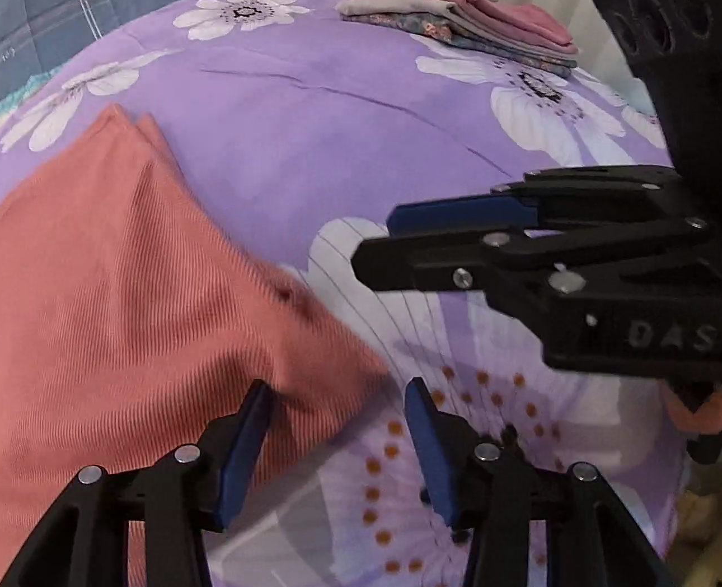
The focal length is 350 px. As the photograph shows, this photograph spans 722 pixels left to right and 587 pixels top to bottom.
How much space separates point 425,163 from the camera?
0.616 feet

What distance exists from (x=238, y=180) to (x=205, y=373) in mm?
103

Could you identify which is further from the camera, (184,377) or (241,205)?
(241,205)

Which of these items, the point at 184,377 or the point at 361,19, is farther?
the point at 361,19

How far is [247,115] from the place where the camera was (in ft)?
0.640

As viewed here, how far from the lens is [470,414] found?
0.439ft

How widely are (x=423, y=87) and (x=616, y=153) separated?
7.72 inches

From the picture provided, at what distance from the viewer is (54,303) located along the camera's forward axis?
127 mm

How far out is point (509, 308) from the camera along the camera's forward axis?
3.10 inches

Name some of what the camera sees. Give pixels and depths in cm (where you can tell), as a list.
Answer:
- salmon ribbed garment (80,294): 13.1 cm
- blue plaid quilt (34,19)
- purple flowered bedspread (298,121): 19.4 cm

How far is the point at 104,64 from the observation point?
1.044 feet

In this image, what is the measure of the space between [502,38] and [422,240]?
321 mm

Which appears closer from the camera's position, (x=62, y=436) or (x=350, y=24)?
(x=62, y=436)

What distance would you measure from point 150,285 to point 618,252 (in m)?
0.172

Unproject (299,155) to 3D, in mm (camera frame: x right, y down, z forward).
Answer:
(-34, -78, 181)

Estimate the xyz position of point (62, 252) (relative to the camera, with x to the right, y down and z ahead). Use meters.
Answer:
(-0.170, -0.025, 0.141)

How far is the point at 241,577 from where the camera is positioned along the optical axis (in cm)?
9.2

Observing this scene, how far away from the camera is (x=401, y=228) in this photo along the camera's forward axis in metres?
0.119
